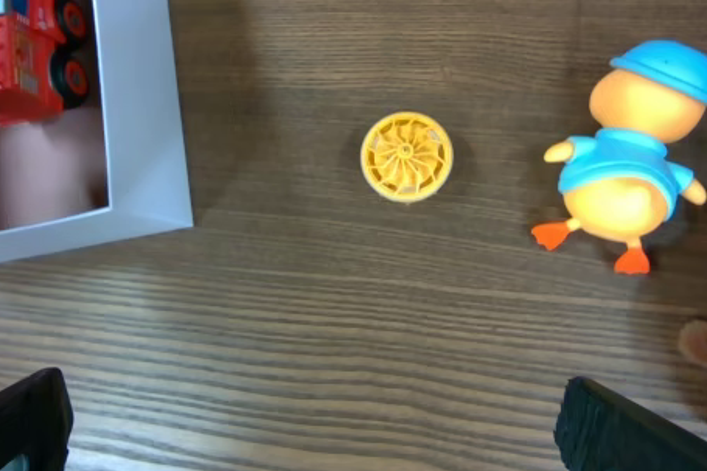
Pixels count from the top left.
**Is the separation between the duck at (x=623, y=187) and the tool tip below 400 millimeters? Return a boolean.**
true

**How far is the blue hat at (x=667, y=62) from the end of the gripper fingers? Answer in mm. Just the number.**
247

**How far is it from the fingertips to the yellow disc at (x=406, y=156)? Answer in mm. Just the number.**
206

